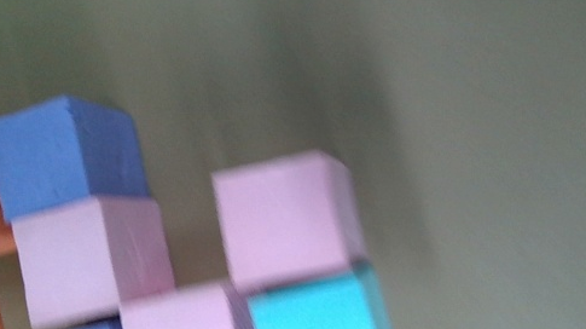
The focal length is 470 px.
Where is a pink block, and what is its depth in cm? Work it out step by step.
Position in the image: (93, 252)
Opposite edges: (81, 201), (105, 315)
Size in pixels = √((105 − 81)² + (315 − 201)²) = 116 px
Real size ≈ 6.7 cm
Depth = focal length × real size / size in pixels = 470 × 6.7 / 116 = 27.1 cm
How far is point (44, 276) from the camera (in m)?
0.267
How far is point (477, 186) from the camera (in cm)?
28.3
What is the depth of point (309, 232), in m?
0.231
